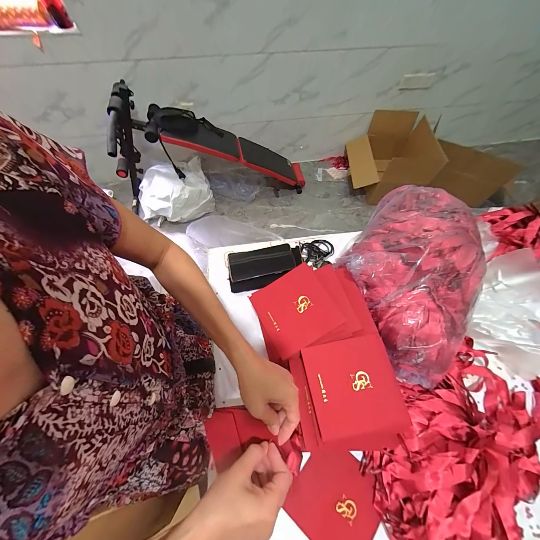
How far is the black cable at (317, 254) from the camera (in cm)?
62.9
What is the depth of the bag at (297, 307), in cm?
44.7
